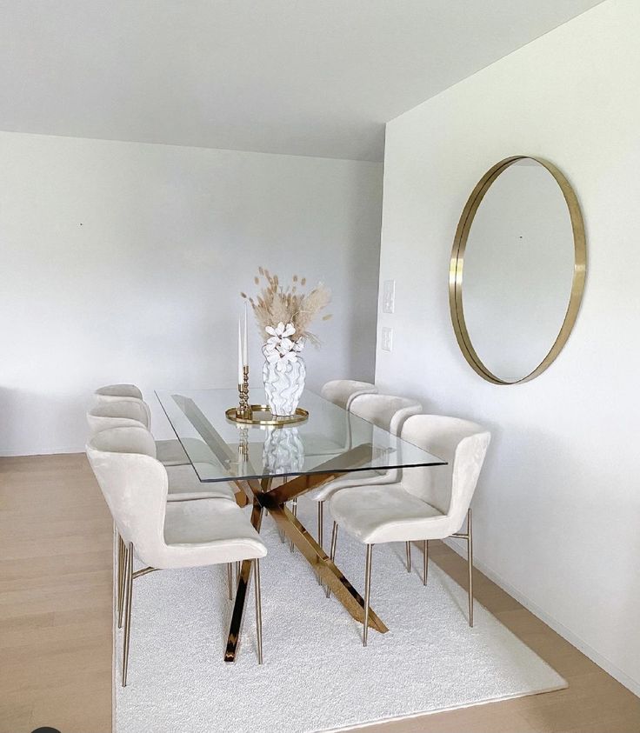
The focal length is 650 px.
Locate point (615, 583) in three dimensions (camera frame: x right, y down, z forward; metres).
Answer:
(1.09, 0.81, 2.40)

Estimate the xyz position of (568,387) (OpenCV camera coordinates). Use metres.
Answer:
(1.01, 0.08, 2.64)

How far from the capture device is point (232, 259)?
5.44 meters

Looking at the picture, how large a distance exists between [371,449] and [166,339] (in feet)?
10.2

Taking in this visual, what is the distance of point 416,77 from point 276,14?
39.3 inches

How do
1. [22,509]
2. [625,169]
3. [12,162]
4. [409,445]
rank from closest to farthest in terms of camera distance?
1. [625,169]
2. [409,445]
3. [22,509]
4. [12,162]

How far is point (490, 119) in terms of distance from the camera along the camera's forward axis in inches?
123

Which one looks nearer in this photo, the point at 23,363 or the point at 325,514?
the point at 325,514

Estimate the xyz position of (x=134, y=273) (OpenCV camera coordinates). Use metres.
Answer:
(-1.50, -0.75, 5.24)

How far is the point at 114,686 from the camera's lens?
2254 mm

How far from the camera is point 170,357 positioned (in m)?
5.39

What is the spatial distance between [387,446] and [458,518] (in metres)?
0.41

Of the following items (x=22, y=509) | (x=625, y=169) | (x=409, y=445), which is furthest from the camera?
(x=22, y=509)

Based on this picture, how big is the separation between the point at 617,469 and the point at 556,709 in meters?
0.86

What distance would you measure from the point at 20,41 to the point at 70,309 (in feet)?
8.18

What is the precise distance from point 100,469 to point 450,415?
1.97 m

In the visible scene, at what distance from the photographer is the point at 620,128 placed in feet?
7.72

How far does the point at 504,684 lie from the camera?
231cm

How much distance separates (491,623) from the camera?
2734 mm

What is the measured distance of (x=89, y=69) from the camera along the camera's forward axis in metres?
3.29

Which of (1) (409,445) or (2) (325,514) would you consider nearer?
(1) (409,445)

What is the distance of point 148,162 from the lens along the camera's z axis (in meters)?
5.13

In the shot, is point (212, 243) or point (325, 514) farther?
point (212, 243)
